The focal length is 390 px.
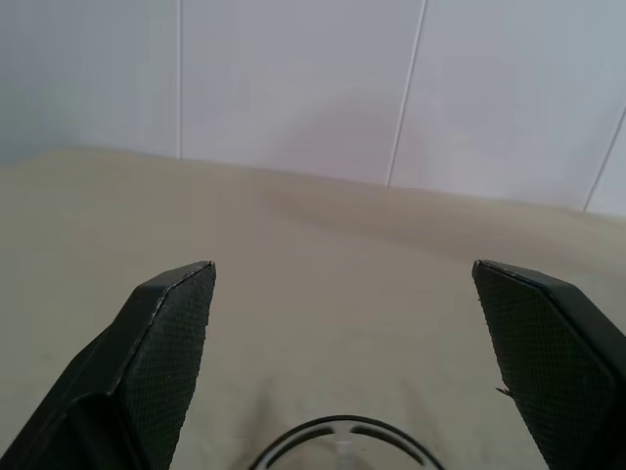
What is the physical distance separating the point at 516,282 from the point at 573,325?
0.056 feet

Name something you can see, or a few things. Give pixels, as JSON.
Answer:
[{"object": "spoked rotor", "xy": [341, 444]}]

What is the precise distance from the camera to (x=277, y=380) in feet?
0.714

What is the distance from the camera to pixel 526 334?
0.256 ft

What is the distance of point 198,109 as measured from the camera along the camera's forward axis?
2.113 ft

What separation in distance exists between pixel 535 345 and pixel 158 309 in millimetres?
72

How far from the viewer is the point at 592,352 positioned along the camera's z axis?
6.1 centimetres

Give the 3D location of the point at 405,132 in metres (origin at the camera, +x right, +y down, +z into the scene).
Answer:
(0.153, -0.175, 0.653)

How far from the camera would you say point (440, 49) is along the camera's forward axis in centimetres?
59.8

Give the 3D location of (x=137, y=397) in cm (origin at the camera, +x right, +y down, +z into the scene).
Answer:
(-2.9, 2.6, 6.1)

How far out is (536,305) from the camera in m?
0.075

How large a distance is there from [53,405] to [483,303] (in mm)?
94

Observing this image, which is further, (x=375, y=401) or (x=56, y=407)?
(x=375, y=401)

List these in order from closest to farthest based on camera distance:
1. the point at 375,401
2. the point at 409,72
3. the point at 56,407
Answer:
the point at 56,407 < the point at 375,401 < the point at 409,72

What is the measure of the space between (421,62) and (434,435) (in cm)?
57.2

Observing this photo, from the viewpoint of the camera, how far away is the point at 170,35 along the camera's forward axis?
59.9 cm

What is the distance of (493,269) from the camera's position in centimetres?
9.3

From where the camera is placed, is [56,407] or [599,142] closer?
[56,407]
